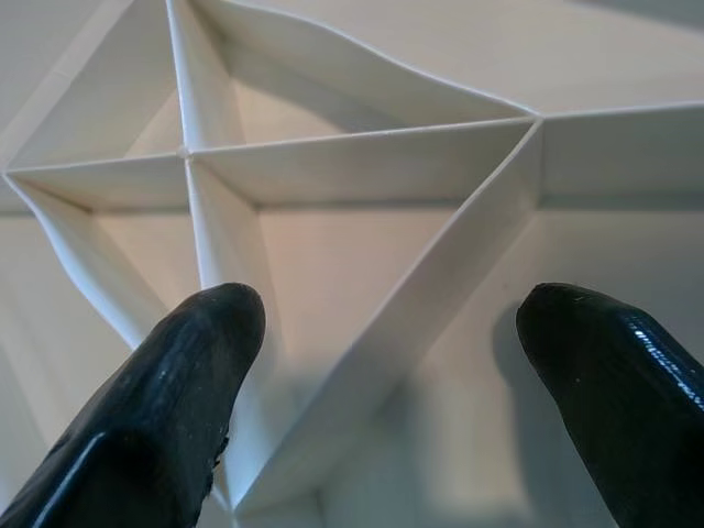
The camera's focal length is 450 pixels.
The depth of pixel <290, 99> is 15.7 centimeters.
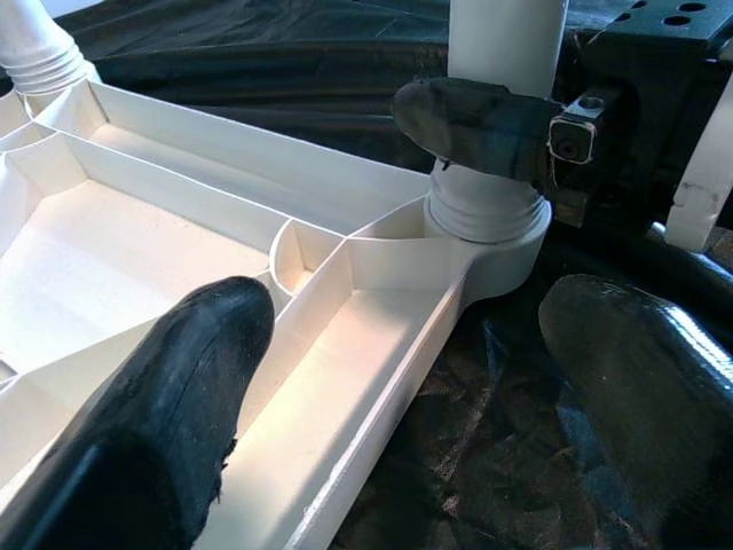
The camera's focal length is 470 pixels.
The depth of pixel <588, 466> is 13.0 centimeters.
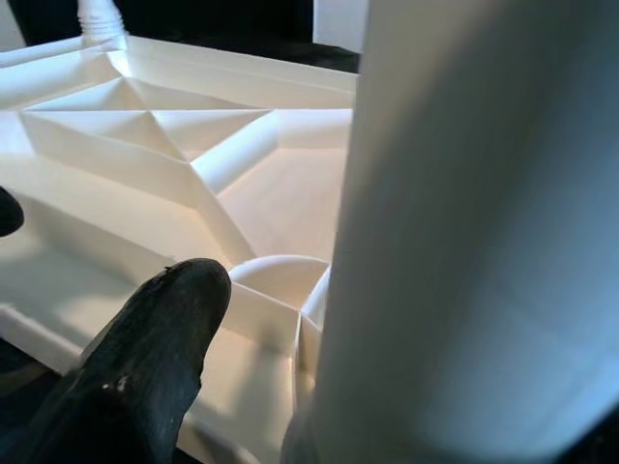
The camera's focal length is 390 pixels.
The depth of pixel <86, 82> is 35.2 centimeters.
